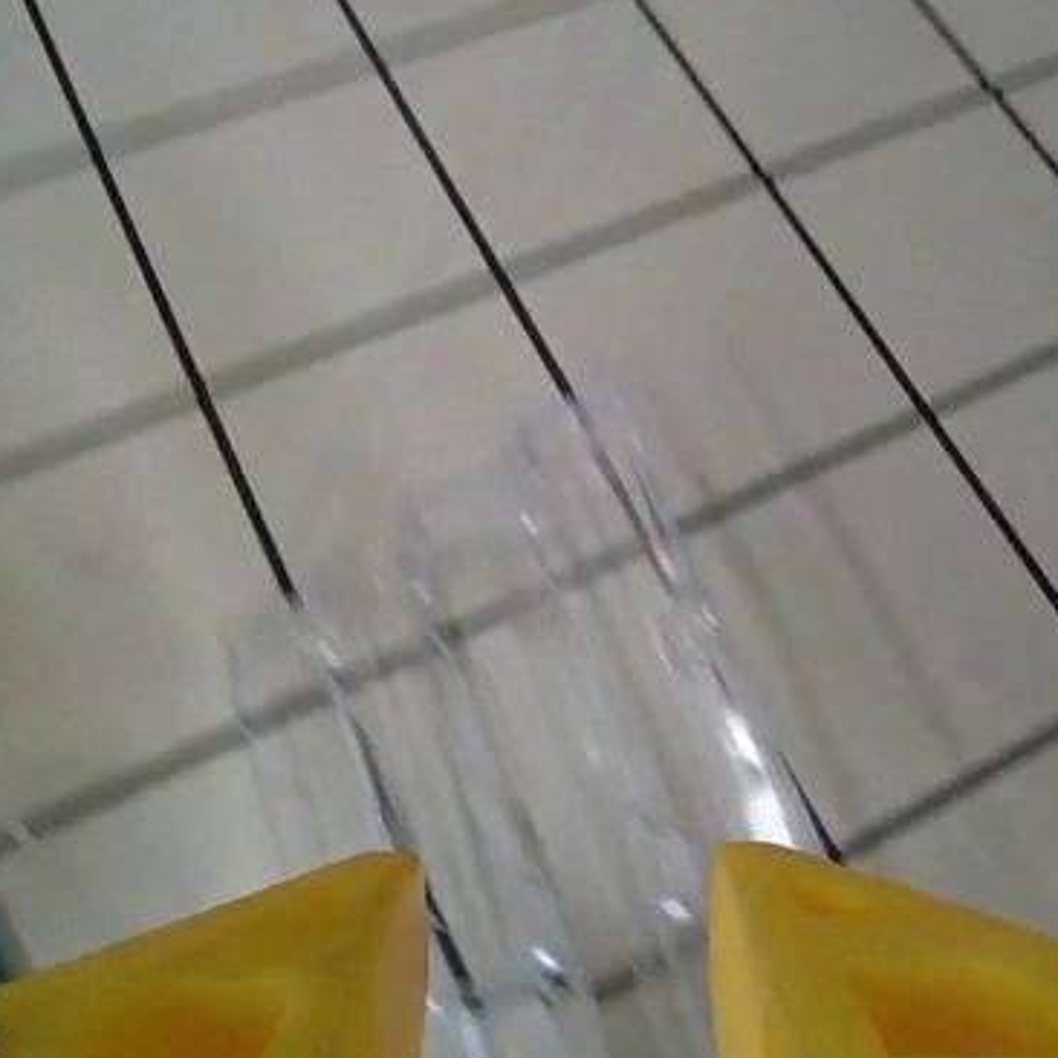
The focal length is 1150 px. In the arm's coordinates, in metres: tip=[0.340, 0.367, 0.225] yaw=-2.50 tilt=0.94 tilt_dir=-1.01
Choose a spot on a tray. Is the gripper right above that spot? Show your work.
Tray: pixel (487, 680)
Going straight down, the gripper lands at: (477, 1016)
Offset right in the picture ≈ 0.001 m
Offset up in the picture ≈ 0.084 m
Picture right, in the arm's axes = (cos(yaw), sin(yaw)) = (cos(-2.50), sin(-2.50)) = (-0.801, -0.598)
Picture up, in the arm's axes = (-sin(yaw), cos(yaw)) = (0.598, -0.801)
Move = offset right × picture right + offset up × picture up = 0.001 × (-0.801, -0.598) + 0.084 × (0.598, -0.801) = (0.049, -0.068) m
Goal = tip + move = (0.340, 0.367) + (0.049, -0.068) = (0.389, 0.299) m
Length of the move = √(0.049² + (-0.068)²) = 0.084 m
Lined up (within 0.02 m)? 0.084 ≥ 0.02, so no
